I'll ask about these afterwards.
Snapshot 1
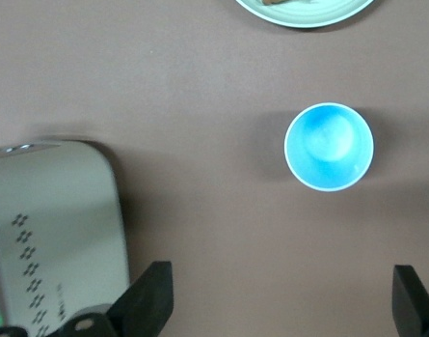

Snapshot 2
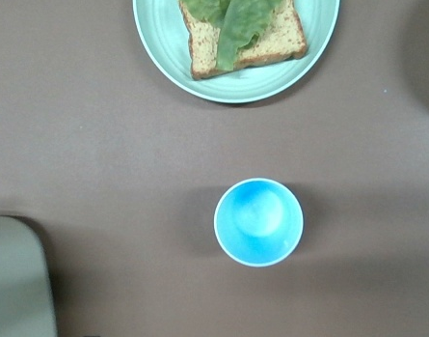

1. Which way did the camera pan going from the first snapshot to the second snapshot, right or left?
right
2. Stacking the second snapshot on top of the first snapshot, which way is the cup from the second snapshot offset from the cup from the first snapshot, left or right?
left
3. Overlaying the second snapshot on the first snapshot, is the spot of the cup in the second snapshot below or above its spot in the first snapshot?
below
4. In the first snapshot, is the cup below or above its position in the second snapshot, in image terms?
above
